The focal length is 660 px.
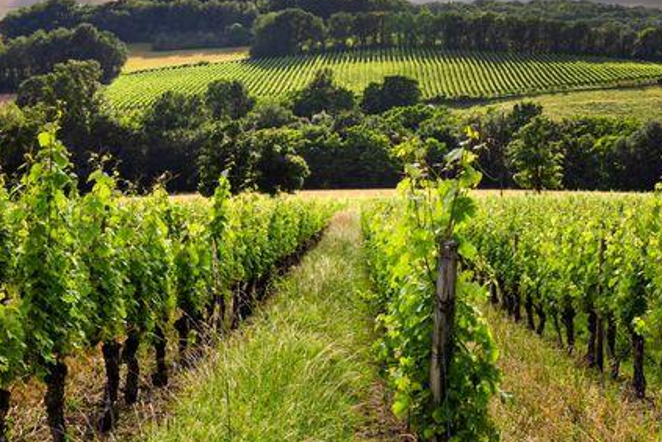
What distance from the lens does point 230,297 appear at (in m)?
11.7

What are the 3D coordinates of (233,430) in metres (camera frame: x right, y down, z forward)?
(-0.80, 1.77, 5.80)

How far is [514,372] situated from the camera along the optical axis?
8.26m

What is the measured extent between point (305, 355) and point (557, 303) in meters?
5.16

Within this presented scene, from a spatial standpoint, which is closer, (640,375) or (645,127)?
(640,375)

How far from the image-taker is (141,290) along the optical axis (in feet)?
28.0

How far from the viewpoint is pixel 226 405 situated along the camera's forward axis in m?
6.33

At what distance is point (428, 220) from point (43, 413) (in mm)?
5036

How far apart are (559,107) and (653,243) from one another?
69.1m

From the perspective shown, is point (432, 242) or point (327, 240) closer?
point (432, 242)

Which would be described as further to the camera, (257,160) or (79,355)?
(257,160)

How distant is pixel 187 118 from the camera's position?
68.8 m

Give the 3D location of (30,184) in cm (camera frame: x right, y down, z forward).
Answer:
(-304, -39, 714)

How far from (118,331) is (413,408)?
399cm

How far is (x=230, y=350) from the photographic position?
8399mm

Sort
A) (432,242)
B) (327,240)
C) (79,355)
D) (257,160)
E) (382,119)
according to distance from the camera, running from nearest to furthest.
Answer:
(432,242), (79,355), (327,240), (257,160), (382,119)

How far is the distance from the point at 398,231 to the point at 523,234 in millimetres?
9161

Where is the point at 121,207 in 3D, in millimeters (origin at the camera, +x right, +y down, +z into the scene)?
(-2648, -184, 8801)

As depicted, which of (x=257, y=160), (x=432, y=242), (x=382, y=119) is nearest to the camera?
(x=432, y=242)

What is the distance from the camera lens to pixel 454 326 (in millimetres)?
5084

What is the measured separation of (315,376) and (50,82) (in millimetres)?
71577

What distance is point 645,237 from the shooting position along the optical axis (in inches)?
362

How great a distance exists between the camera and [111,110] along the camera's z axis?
228 feet
